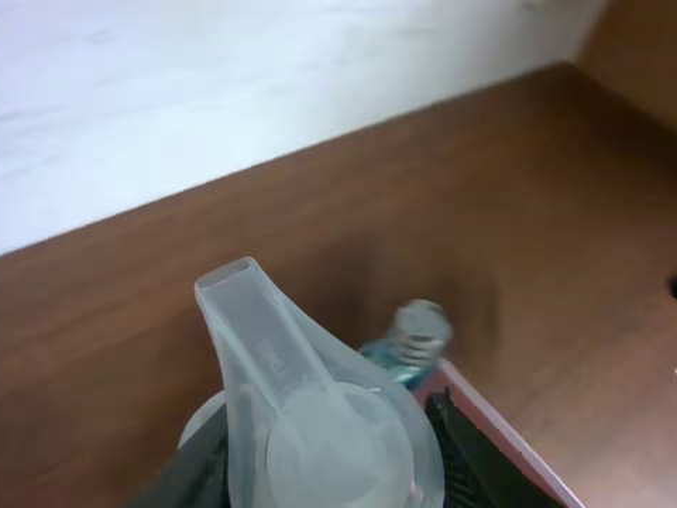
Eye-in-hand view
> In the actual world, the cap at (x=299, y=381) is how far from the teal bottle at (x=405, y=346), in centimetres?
20.0 centimetres.
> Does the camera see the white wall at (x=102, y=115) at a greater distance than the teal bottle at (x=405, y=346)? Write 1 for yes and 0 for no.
1
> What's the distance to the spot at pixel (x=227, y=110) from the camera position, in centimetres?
50.1 centimetres.
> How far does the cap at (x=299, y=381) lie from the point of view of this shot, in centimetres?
8.0 centimetres.
